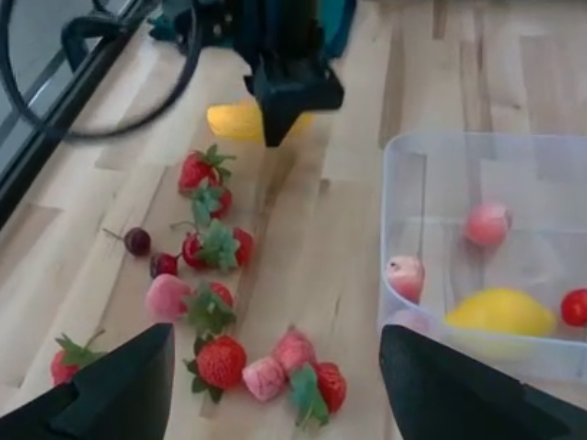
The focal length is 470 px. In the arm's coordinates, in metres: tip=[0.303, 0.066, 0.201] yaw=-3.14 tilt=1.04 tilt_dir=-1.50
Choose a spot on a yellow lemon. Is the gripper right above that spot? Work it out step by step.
Yellow lemon: at (505, 310)
Where the gripper would land: below the image
Gap right in the image ~ 0.134 m
Gap up in the image ~ 0.101 m
Image right, in the arm's axes = (cos(yaw), sin(yaw)) = (cos(-3.14), sin(-3.14)) = (-1.000, -0.002)
Image up, in the arm's axes = (-sin(yaw), cos(yaw)) = (0.002, -1.000)
Move = gap right * image right + gap up * image up = 0.134 * (-1.000, -0.002) + 0.101 * (0.002, -1.000) = (-0.134, -0.101) m
Target = tip + move = (0.303, 0.066) + (-0.134, -0.101) = (0.169, -0.035) m
Distance to move = sqrt((-0.134)**2 + (-0.101)**2) = 0.168 m
Lined up (within 0.02 m)? 0.168 >= 0.02, so no
